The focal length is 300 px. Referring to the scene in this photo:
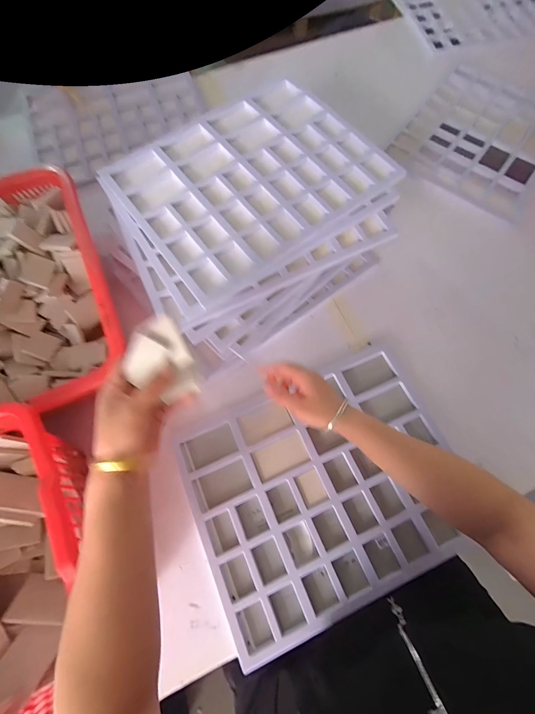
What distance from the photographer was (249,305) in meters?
0.504

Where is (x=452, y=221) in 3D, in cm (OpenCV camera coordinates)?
(38.7, -28.2, 61.3)

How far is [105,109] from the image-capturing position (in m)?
0.781

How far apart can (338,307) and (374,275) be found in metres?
0.099

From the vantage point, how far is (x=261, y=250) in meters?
0.489

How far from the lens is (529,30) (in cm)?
81.1

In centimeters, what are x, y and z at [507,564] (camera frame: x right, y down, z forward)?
(25.1, 21.6, 29.0)

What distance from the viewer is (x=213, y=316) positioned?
49.2 cm

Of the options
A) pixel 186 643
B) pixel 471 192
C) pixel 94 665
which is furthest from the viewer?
pixel 471 192

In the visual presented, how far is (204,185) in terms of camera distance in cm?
53.6

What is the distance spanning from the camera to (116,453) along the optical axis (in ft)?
0.940

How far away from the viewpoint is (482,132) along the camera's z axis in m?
0.721

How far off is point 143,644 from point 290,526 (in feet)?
0.791

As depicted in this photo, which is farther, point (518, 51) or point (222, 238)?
point (518, 51)

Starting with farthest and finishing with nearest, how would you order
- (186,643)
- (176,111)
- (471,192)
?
(176,111) → (471,192) → (186,643)

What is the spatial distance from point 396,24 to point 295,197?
0.835 metres

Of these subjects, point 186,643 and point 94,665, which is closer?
point 94,665

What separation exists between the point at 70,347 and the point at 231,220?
371 mm

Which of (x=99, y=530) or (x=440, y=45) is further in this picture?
(x=440, y=45)

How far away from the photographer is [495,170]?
68.1 centimetres

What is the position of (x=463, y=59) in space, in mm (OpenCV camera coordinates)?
(521, -782, 791)

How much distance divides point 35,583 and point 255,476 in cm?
32.2

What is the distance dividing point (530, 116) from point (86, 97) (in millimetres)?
1086
